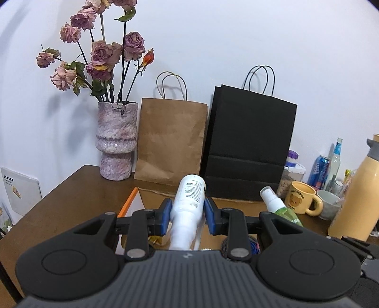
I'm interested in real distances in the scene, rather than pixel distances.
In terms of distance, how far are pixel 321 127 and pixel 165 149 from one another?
643mm

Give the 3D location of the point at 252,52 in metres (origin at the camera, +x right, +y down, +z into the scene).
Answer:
(0.222, -0.366, 0.503)

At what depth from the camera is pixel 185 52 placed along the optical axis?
1.666 ft

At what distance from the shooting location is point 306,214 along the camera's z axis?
1.545ft

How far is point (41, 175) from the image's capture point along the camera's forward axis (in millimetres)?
641

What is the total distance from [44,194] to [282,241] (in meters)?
1.01

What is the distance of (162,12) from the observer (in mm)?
455

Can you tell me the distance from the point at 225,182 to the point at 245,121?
0.621 feet

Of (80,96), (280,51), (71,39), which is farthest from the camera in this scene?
(80,96)

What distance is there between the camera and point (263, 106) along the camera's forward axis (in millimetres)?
460

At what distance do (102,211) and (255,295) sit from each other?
41.2 cm

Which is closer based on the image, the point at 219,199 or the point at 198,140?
the point at 219,199

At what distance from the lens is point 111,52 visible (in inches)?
13.00

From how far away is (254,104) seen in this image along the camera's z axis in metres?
0.46

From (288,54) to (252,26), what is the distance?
0.17 meters

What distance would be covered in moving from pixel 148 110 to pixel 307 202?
58.4cm

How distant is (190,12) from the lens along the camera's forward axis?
0.46 meters

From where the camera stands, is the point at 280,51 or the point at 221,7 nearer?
the point at 221,7

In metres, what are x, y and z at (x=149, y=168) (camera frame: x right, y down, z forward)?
(-0.123, 0.035, 0.556)

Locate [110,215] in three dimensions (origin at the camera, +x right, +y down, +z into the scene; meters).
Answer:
(-0.045, 0.033, 0.091)

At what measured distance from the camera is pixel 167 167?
0.55 m

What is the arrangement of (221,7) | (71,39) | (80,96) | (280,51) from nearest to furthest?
1. (71,39)
2. (221,7)
3. (280,51)
4. (80,96)

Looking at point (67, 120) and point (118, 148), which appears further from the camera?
point (67, 120)
